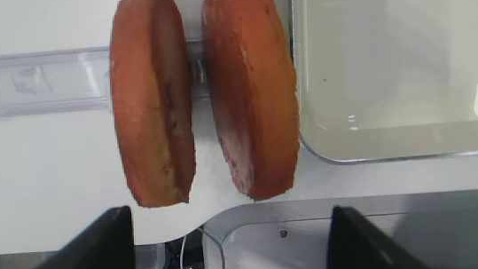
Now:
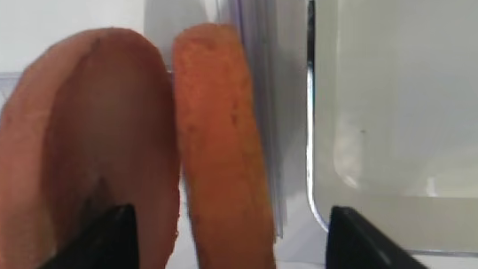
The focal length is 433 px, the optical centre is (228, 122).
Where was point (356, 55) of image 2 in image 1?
[315, 23]
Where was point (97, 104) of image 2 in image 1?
[164, 30]
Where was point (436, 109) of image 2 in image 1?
[370, 60]
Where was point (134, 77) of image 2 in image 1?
[174, 27]
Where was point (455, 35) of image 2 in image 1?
[377, 5]
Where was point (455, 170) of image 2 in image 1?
[387, 106]
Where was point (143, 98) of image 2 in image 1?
[178, 44]
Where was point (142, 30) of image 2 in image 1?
hidden
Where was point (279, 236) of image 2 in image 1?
hidden
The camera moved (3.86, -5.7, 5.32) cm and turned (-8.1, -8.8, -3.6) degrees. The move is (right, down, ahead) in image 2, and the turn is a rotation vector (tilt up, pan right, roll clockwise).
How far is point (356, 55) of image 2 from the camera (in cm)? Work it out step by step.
In image 1: (315, 23)
Lens distortion: small
With the camera's turn undone = (315, 23) rotated by (8.1, 8.8, 3.6) degrees = (401, -42)
Shift in y = -42 - 55 = -97 px
Pixels from centre = -42 - 122 = -164 px
Depth = (focal length * move down - pixels from centre * move ahead) / shift = (433 * (-5.7) - (-164) * 5.32) / (-97) = (-2468.1 - (-872.48)) / (-97) = -1595.62 / (-97) = 16.4 cm
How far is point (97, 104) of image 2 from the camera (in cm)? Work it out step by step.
In image 1: (164, 30)
Lens distortion: small
With the camera's turn undone = (164, 30) rotated by (8.1, 8.8, 3.6) degrees = (238, -37)
Shift in x = 238 - 97 = 141 px
Pixels from centre = 238 - 228 = 10 px
Depth = (focal length * move right - pixels from centre * move ahead) / shift = (433 * 3.86 - 10 * 5.32) / 141 = (1671.38 - 53.2) / 141 = 1618.18 / 141 = 11.5 cm
